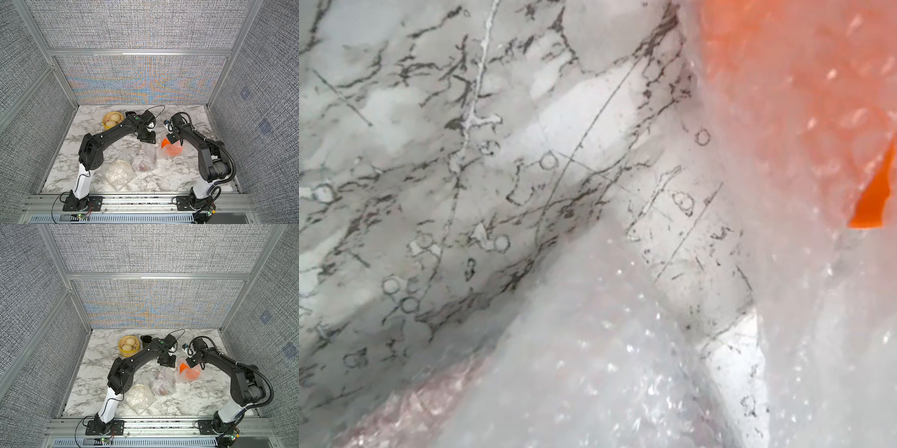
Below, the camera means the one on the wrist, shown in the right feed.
(1) Give me the range from the camera to the spot at x=526, y=145. Answer in m. Number only.
Solution: 0.178
(2) Give me the range from the camera to the spot at x=359, y=140. Answer in m. Number only.
Solution: 0.165
(3) Give me the range from the camera to the spot at x=388, y=357. Answer in m. Number only.
Solution: 0.187
(4) Give me the range from the camera to the spot at x=549, y=175. Answer in m. Number only.
Solution: 0.182
